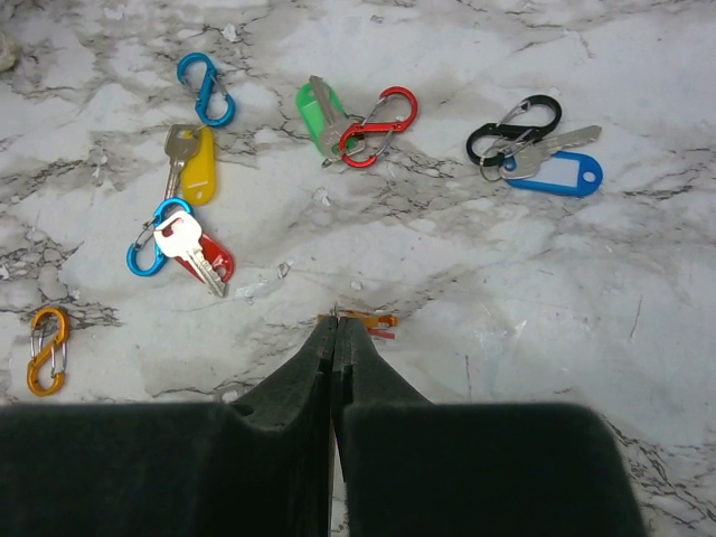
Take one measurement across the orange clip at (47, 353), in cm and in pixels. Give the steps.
Real span ≈ 5.1 cm
Opposite edges: (44, 395), (52, 307)
Apparent span = √((52 − 44)² + (395 − 307)²) = 88 px
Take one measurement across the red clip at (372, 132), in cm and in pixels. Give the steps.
Real span ≈ 5.0 cm
Opposite edges: (346, 161), (411, 92)
Apparent span = √((411 − 346)² + (161 − 92)²) = 95 px
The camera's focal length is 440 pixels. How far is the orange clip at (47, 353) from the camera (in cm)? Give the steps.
Depth = focal length × real span / apparent span = 440 × 5.1 / 88 = 25.5 cm
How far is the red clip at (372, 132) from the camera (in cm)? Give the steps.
Depth = focal length × real span / apparent span = 440 × 5.0 / 95 = 23.2 cm
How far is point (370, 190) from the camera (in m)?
0.237
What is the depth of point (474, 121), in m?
0.232
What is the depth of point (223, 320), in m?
0.243
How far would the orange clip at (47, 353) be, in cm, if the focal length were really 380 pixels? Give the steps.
Depth = focal length × real span / apparent span = 380 × 5.1 / 88 = 22.0 cm
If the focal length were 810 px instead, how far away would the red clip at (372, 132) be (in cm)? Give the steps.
Depth = focal length × real span / apparent span = 810 × 5.0 / 95 = 42.6 cm
